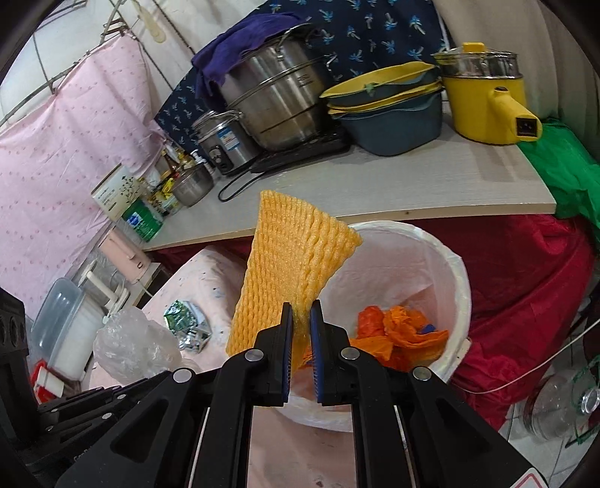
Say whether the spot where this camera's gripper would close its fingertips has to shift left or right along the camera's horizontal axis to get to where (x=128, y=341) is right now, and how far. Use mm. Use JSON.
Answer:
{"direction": "left", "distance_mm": 128}

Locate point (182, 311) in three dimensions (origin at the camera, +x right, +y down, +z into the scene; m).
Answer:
(-0.211, 0.105, 0.366)

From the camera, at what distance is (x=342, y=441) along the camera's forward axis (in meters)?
0.192

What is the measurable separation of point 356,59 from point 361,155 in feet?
1.580

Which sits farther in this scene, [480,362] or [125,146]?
[125,146]

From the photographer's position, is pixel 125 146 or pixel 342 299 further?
pixel 125 146

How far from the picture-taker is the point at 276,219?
0.129 metres

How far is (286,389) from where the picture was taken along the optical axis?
0.067m

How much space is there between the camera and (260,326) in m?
0.136

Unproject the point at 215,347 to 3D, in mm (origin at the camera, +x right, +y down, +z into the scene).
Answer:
(-123, 134, 296)

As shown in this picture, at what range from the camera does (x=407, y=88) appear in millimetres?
258

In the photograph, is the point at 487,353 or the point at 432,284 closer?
the point at 432,284

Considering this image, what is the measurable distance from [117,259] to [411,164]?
1.037 meters

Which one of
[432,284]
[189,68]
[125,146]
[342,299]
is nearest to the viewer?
[432,284]

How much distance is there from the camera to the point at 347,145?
456 millimetres

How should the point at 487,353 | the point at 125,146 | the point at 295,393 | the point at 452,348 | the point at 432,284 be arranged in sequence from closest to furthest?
the point at 452,348, the point at 295,393, the point at 432,284, the point at 487,353, the point at 125,146

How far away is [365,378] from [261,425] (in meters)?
0.195

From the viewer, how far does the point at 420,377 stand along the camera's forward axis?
0.061 metres

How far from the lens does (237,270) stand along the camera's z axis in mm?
583

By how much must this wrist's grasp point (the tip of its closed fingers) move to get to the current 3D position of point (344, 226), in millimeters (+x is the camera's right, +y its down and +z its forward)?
(18, -49, -23)

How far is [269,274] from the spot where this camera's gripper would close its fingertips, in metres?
0.031

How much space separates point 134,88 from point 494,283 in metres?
1.711

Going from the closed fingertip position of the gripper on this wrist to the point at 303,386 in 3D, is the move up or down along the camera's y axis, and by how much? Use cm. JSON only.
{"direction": "down", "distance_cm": 11.7}

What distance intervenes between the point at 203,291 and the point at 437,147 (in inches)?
19.73

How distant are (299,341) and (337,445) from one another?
183 mm

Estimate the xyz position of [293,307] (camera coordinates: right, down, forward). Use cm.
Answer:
(-0.4, 2.7, 11.3)

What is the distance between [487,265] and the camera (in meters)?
0.359
